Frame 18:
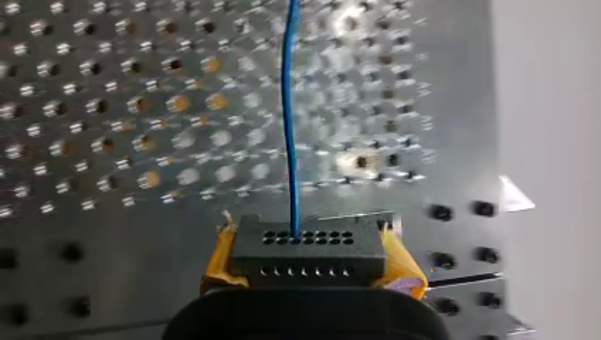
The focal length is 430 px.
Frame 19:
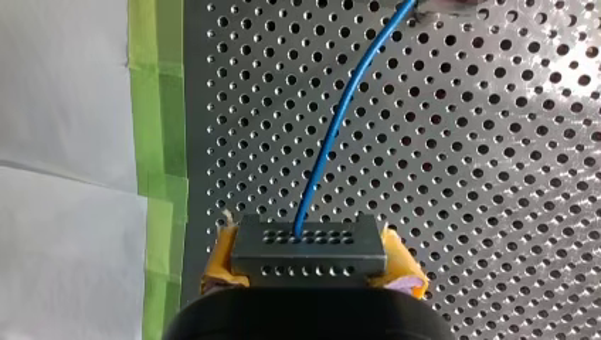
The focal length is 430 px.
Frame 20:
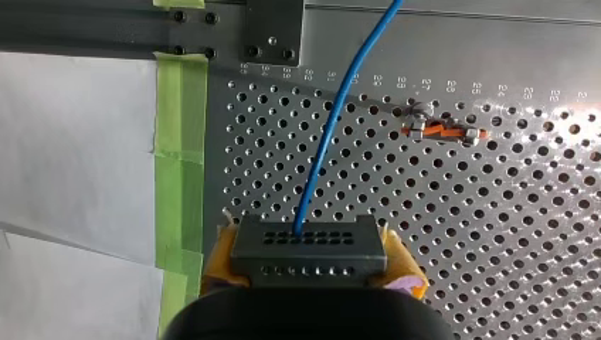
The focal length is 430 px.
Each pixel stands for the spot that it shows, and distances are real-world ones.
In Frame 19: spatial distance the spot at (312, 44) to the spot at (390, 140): 10.1 centimetres
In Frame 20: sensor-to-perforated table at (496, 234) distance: 37.3 centimetres
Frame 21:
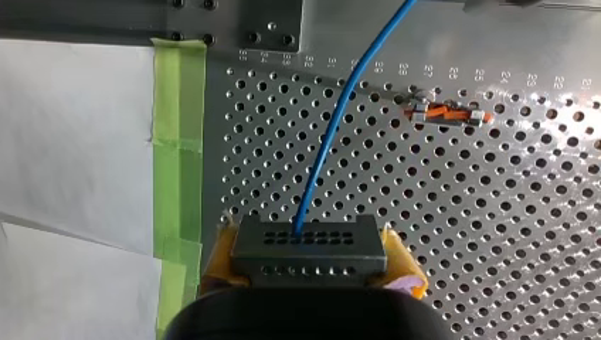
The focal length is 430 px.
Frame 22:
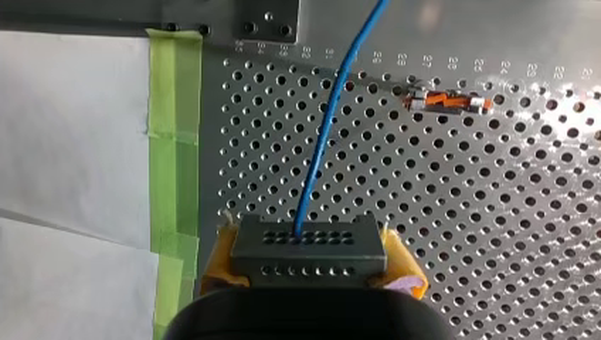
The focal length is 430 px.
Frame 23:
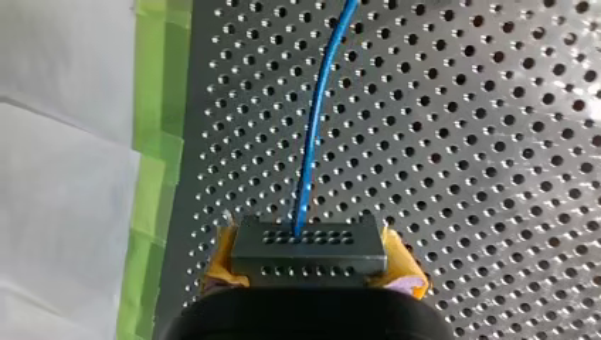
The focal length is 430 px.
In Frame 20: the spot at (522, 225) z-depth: 36.7 centimetres
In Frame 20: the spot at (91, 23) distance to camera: 41.1 centimetres
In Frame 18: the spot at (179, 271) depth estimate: 23.6 centimetres
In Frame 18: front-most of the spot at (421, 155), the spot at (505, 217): the spot at (421, 155)
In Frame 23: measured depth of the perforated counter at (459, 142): 32.1 centimetres
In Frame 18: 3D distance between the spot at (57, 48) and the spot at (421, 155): 20.7 centimetres
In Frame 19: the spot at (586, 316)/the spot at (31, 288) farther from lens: the spot at (31, 288)
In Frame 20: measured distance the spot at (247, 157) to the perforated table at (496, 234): 23.3 centimetres
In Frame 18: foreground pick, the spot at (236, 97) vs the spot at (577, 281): the spot at (236, 97)
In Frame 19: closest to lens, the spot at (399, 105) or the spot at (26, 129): the spot at (399, 105)
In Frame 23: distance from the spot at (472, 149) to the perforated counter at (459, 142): 1.1 centimetres
